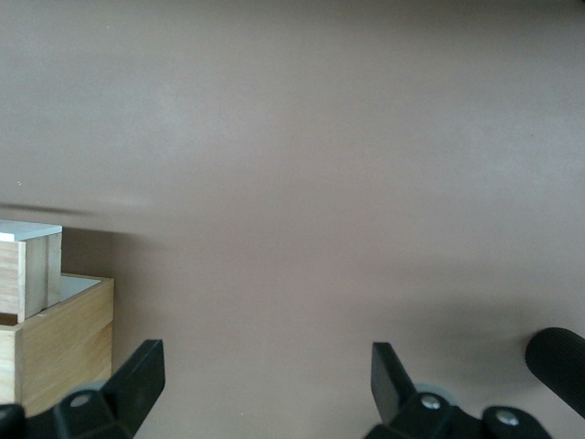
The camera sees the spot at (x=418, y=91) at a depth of 54.2 centimeters.
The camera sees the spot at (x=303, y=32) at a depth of 53.5 centimeters.
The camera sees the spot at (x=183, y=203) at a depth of 57.5 centimeters.
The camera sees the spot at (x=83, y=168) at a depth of 57.2 centimeters.
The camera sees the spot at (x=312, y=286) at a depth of 58.8 centimeters.
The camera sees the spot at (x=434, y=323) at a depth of 59.1 centimeters.
